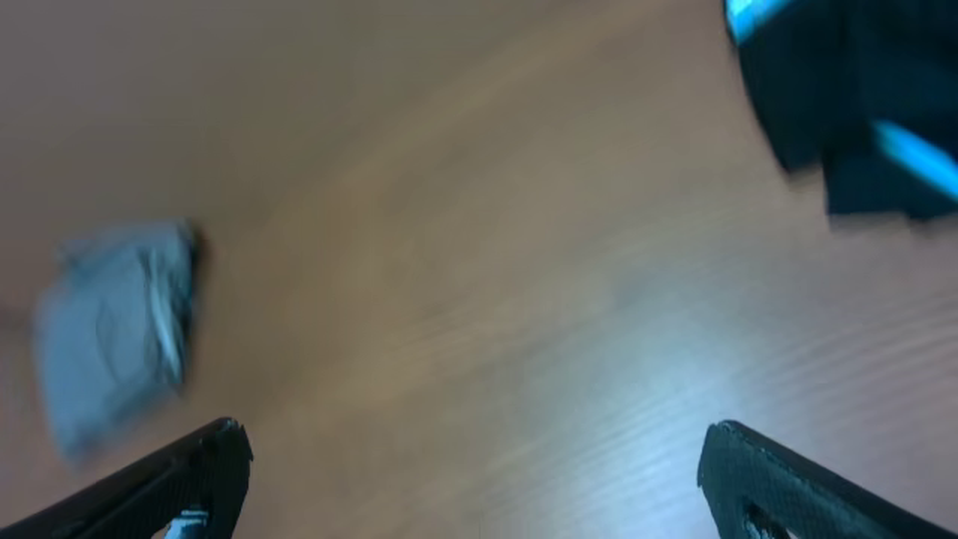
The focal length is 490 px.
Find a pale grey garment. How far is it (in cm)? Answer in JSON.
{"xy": [114, 315], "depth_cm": 73.2}
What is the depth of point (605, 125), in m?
0.549
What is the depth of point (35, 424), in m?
0.825
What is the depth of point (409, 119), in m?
0.727
